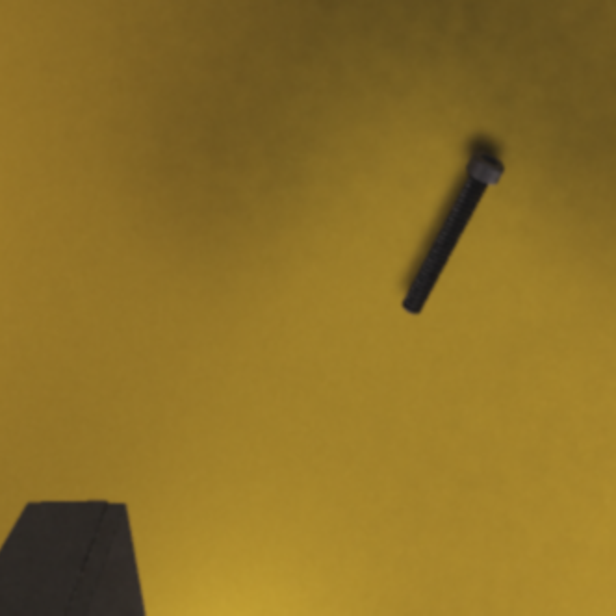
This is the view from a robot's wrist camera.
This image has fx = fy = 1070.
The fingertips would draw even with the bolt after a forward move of 1.6 inches.
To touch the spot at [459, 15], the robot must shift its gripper 0.1 inches to the right, 1.7 inches up and 1.8 inches forward.
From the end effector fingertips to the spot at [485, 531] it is 2.3 inches.
